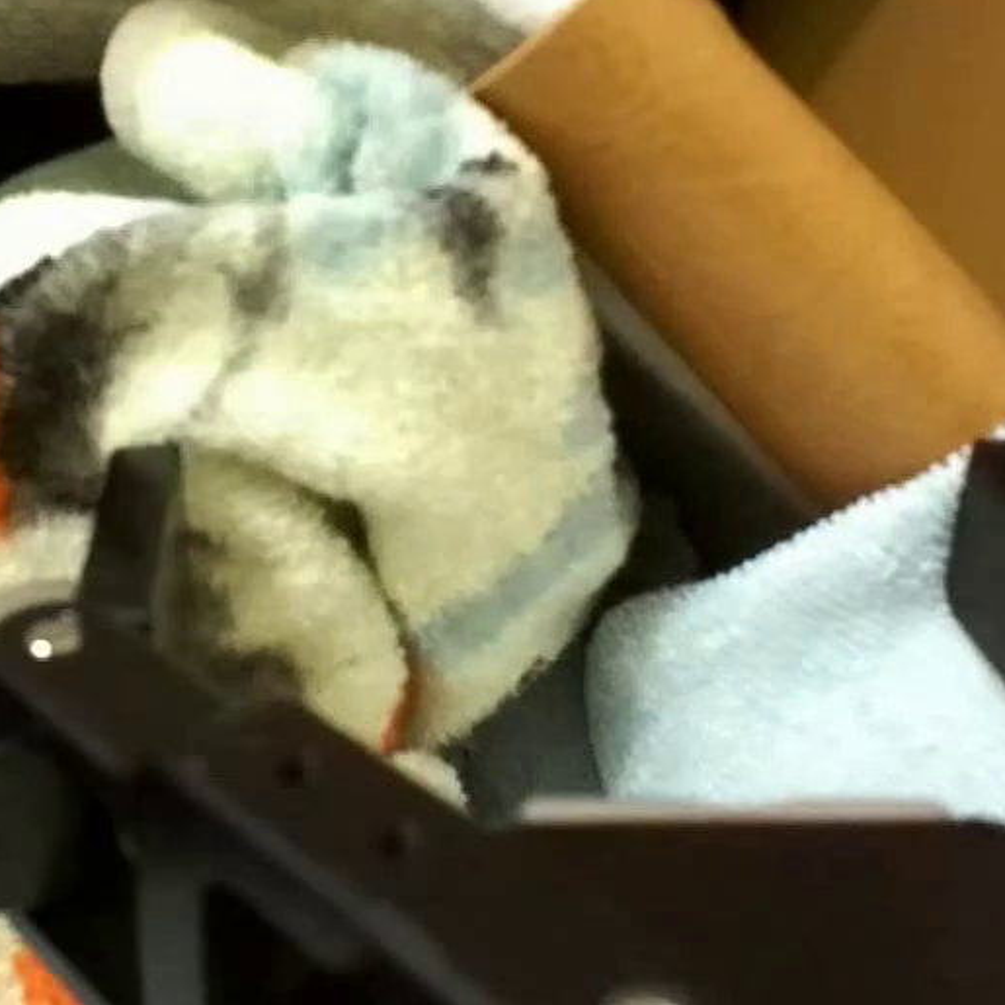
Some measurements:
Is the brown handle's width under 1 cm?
No
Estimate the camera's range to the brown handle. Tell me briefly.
Roughly 15.3 cm from the viewpoint.
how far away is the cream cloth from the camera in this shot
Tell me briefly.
Looks like 15.3 cm.
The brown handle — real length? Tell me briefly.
Looks like 6.3 cm.
